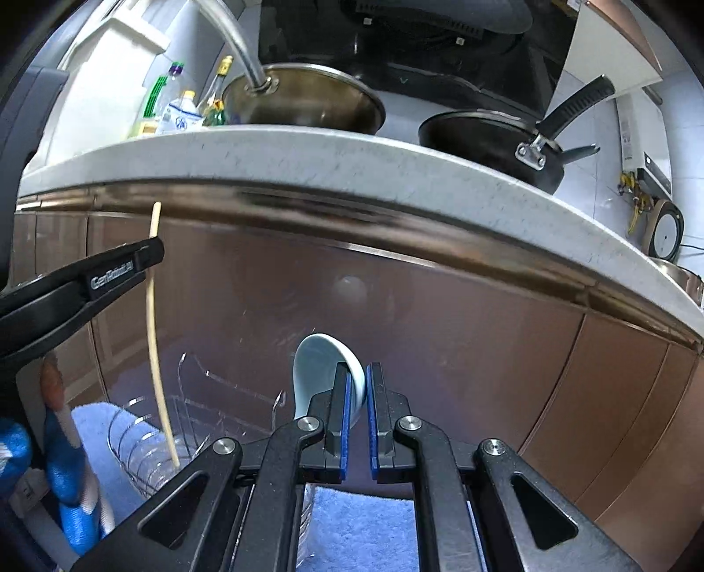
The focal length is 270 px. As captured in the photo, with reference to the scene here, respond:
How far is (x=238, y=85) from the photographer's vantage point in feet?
0.994

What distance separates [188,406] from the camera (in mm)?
239

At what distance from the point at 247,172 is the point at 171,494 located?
196mm

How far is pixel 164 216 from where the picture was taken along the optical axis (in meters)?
0.188

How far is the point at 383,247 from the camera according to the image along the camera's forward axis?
19.0 cm

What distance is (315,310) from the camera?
0.671 feet

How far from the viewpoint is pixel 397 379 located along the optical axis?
0.714ft

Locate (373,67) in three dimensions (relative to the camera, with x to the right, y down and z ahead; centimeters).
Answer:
(4.2, -64.9, 54.8)

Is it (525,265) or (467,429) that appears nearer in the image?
(525,265)

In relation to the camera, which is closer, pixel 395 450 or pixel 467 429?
pixel 395 450

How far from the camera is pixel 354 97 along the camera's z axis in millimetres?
343

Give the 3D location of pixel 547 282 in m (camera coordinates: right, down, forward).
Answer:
(0.162, -0.015, 0.192)

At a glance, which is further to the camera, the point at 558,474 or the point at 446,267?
the point at 558,474

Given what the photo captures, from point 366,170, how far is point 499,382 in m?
0.210

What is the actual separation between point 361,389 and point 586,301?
0.776 feet

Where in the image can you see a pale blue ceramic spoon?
(323, 365)

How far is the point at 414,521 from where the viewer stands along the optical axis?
214mm

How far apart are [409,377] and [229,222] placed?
19.2 centimetres
